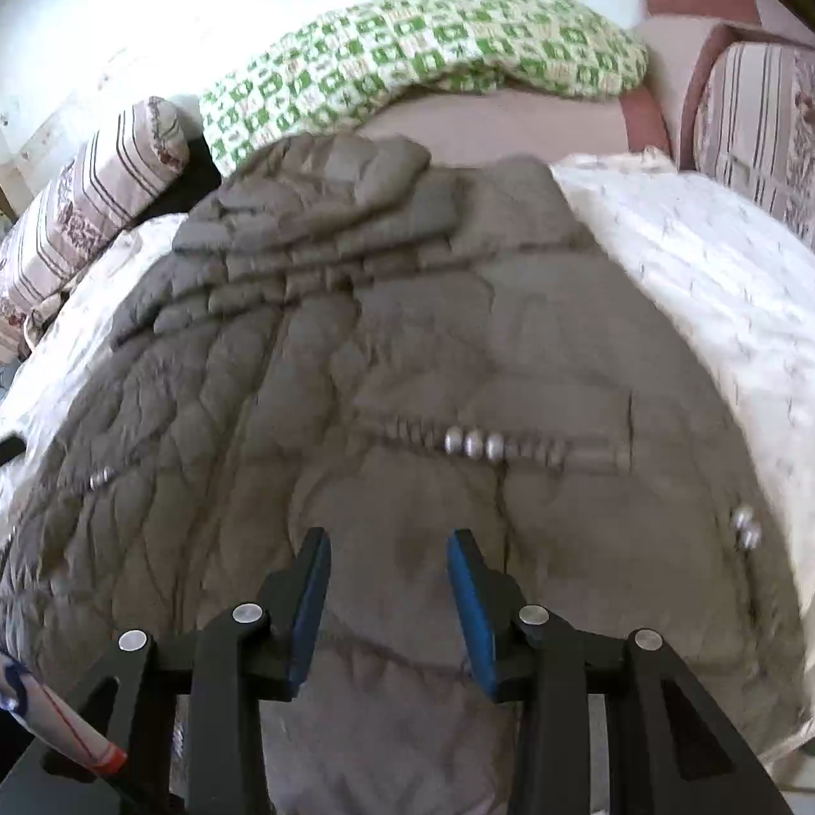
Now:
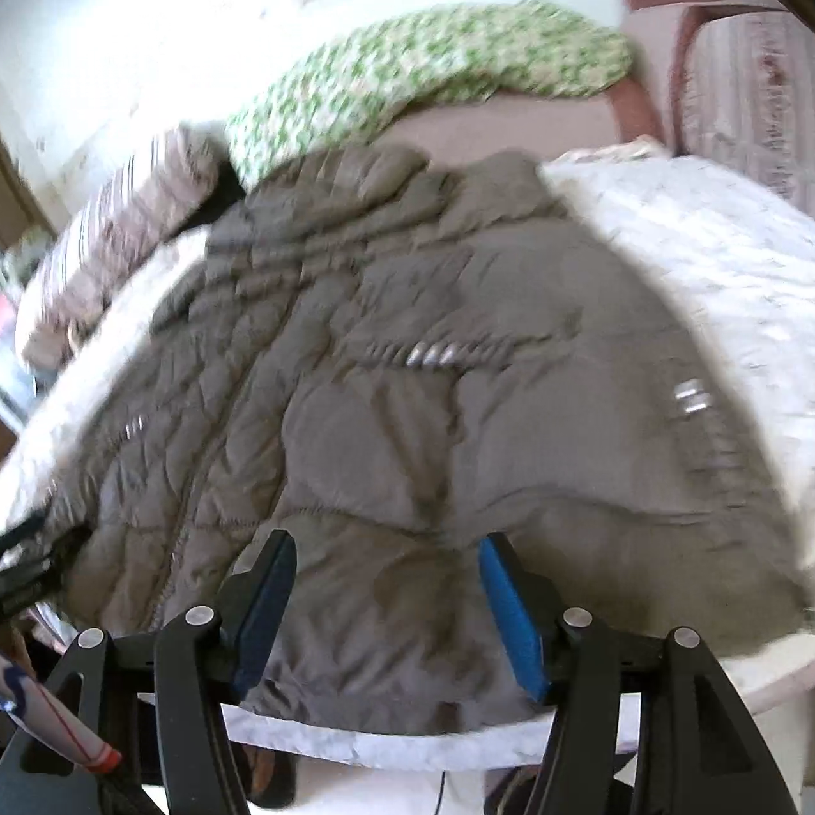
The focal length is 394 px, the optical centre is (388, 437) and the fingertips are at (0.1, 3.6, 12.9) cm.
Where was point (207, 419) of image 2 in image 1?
[191, 497]
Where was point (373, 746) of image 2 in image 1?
out of view
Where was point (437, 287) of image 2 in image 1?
[461, 340]
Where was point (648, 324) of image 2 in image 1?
[703, 421]
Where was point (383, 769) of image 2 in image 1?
out of view
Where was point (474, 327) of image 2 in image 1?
[517, 411]
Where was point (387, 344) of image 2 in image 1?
[413, 421]
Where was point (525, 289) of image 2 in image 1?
[570, 360]
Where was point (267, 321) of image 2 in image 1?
[250, 353]
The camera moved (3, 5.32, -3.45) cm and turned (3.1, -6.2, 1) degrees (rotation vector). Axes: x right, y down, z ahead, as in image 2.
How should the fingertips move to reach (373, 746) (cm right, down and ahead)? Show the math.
Same point in image 1: out of view, so can't triangulate
Depth by eye ≈ 11.4 cm
Right of the camera ≈ -0.5 cm
Down from the camera ≈ 11.6 cm
From the fingertips = (right, down, depth) - fingertips = (-0.5, 11.6, 11.4) - (0.1, 3.6, 12.9) = (-0.6, 8.0, -1.5) cm
If I closed now, would that point be between the fingertips? no
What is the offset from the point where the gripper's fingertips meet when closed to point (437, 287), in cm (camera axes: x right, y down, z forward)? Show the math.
Same point in image 1: (461, 340)
Lens distortion: too large to triangulate
Depth by eye ≈ 24.0 cm
Right of the camera ≈ 3.2 cm
Down from the camera ≈ -9.7 cm
From the fingertips = (right, down, depth) - fingertips = (3.2, -9.7, 24.0) - (0.1, 3.6, 12.9) = (3.1, -13.3, 11.1) cm
If I closed now, would that point be between the fingertips? no
